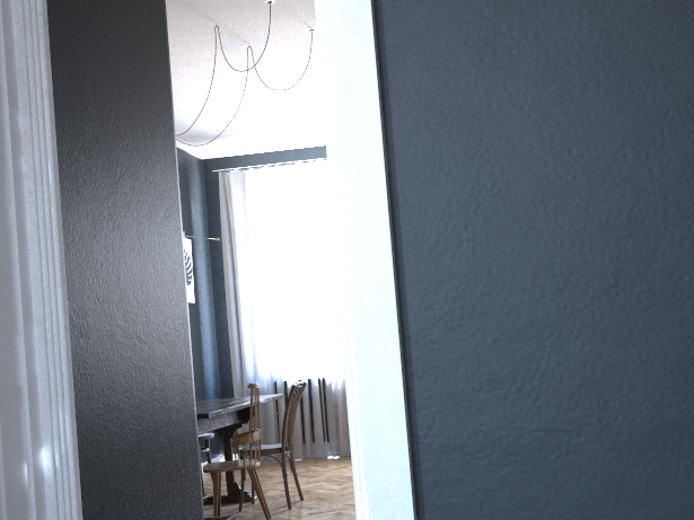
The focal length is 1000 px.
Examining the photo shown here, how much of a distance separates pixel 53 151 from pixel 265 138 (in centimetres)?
657

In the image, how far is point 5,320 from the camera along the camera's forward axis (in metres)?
2.65

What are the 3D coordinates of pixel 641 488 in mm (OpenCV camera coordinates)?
(466, 362, 1553)

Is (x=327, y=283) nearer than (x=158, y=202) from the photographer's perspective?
No

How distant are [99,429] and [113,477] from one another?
174 mm

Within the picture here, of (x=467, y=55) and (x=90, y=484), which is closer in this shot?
(x=467, y=55)

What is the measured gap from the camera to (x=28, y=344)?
272cm

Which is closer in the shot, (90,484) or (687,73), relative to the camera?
(687,73)

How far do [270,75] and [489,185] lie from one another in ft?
18.9

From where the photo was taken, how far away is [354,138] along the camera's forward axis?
5.42ft

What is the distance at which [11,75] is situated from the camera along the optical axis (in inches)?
110

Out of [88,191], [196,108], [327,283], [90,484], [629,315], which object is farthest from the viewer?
[327,283]

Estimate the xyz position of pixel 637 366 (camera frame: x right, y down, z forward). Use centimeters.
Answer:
(46, 17, 157)

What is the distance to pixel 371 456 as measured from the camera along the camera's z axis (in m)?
1.61

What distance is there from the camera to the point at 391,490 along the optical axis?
5.26 feet

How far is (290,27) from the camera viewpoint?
6.19 meters

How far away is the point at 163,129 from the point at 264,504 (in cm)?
288

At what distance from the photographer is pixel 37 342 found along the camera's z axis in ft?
9.04

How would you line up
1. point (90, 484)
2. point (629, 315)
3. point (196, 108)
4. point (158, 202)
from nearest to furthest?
point (629, 315)
point (90, 484)
point (158, 202)
point (196, 108)

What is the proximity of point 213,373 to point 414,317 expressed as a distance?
319 inches

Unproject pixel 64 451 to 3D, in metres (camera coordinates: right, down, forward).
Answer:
(-0.77, 0.52, 2.75)

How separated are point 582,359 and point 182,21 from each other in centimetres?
482

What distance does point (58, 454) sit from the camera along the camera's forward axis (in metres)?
2.74
